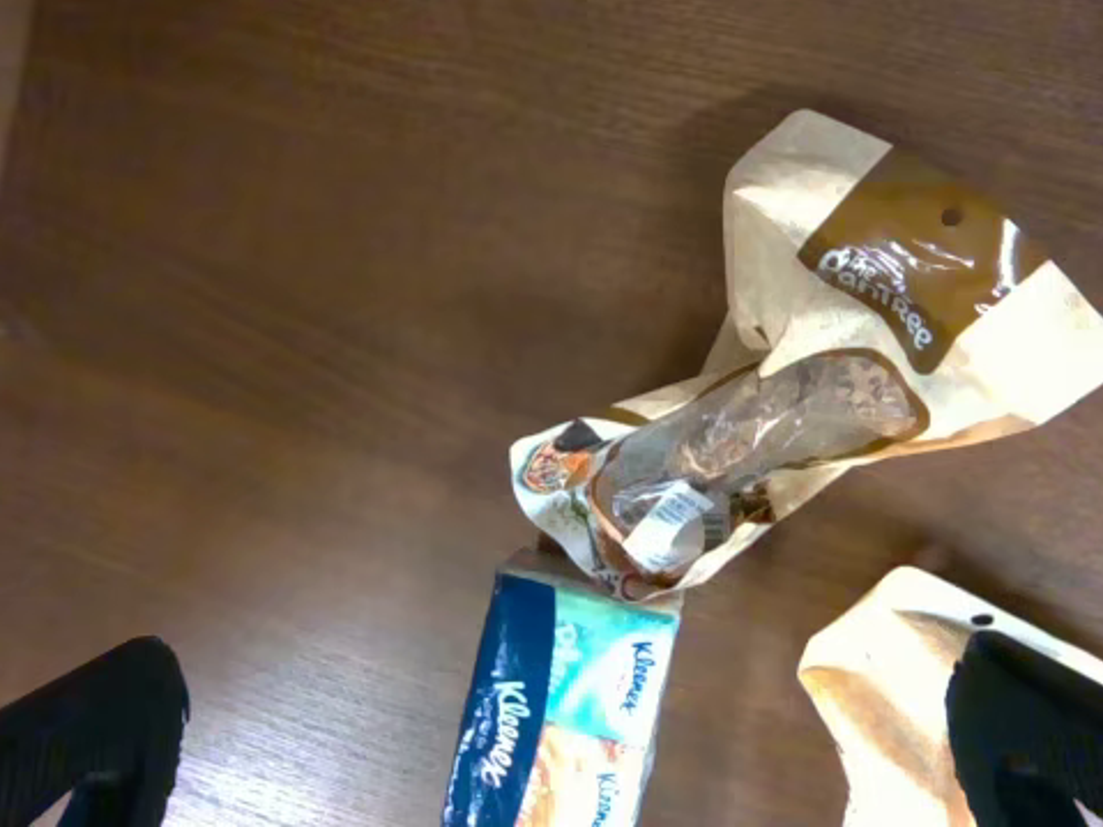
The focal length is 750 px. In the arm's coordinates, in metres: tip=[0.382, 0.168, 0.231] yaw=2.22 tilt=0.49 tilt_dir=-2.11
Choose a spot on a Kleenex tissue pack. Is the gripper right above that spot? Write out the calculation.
Kleenex tissue pack: at (567, 712)
Going straight down, the gripper lands at: (685, 503)
Gap right in the picture ~ -0.043 m
Gap up in the picture ~ -0.080 m
Picture right, in the arm's axes = (cos(yaw), sin(yaw)) = (cos(2.22), sin(2.22)) = (-0.605, 0.797)
Picture up, in the arm's axes = (-sin(yaw), cos(yaw)) = (-0.797, -0.605)
Move = gap right * picture right + gap up * picture up = -0.043 * (-0.605, 0.797) + (-0.080) * (-0.797, -0.605) = (0.090, 0.014) m
Goal = tip + move = (0.382, 0.168) + (0.090, 0.014) = (0.472, 0.182) m
Distance to move = sqrt(0.090**2 + 0.014**2) = 0.091 m
Lined up (within 0.02 m)? 0.091 >= 0.02, so no
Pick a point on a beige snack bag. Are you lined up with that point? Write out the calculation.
Beige snack bag: at (841, 365)
Going straight down, the gripper lands at: (685, 503)
Gap right in the picture ~ 0.056 m
Gap up in the picture ~ 0.051 m
Picture right, in the arm's axes = (cos(yaw), sin(yaw)) = (cos(2.22), sin(2.22)) = (-0.605, 0.797)
Picture up, in the arm's axes = (-sin(yaw), cos(yaw)) = (-0.797, -0.605)
Move = gap right * picture right + gap up * picture up = 0.056 * (-0.605, 0.797) + 0.051 * (-0.797, -0.605) = (-0.075, 0.014) m
Goal = tip + move = (0.382, 0.168) + (-0.075, 0.014) = (0.307, 0.182) m
Distance to move = sqrt((-0.075)**2 + 0.014**2) = 0.076 m
Lined up (within 0.02 m)? 0.076 >= 0.02, so no
